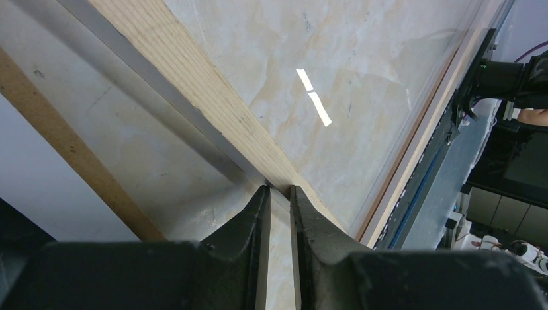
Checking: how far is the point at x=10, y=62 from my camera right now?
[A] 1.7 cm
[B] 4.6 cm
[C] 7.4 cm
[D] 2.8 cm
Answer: [C] 7.4 cm
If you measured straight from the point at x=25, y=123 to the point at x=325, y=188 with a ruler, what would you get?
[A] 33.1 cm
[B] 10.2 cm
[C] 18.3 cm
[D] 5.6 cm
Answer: [C] 18.3 cm
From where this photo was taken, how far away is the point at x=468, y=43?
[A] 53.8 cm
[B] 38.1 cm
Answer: [B] 38.1 cm
